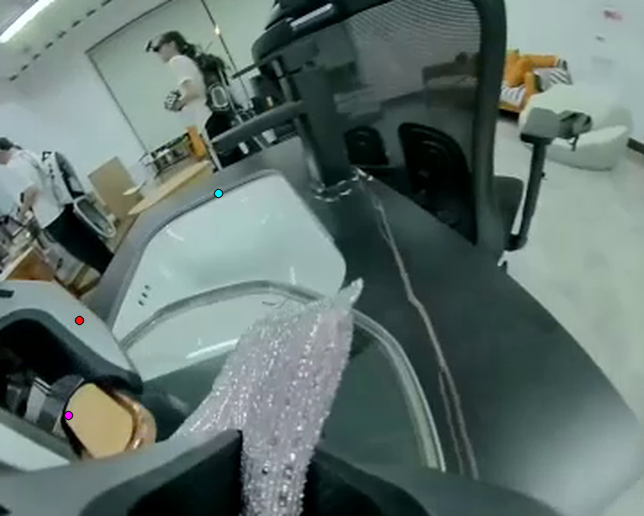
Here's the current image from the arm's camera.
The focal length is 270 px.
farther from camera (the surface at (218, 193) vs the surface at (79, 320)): surface at (218, 193)
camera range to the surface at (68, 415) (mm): 82
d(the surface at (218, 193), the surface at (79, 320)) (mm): 486
